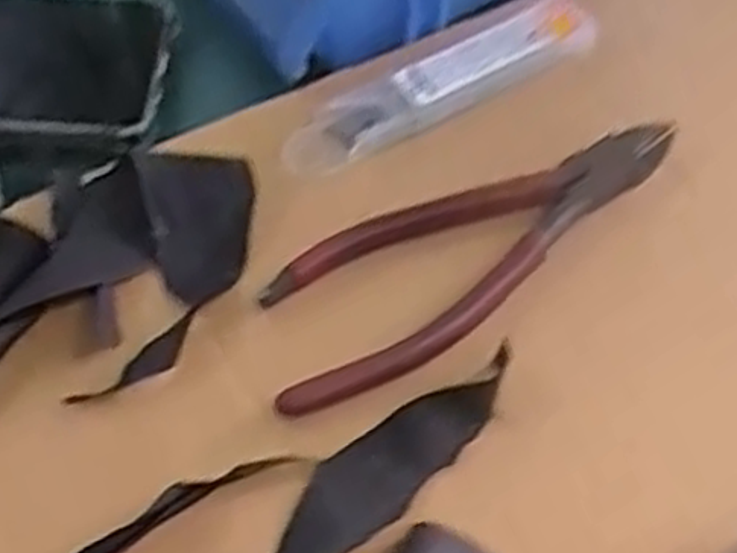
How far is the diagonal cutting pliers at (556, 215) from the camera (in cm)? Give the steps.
Edges: (263, 307), (675, 131)
Physical size across the line of sight ≈ 14.6 cm
Size in the image = √((675 - 263)² + (307 - 131)²) = 448 px
Focal length ≈ 1060 px
Depth = focal length · physical size / size in the image = 1060 · 14.6 / 448 = 34.5 cm
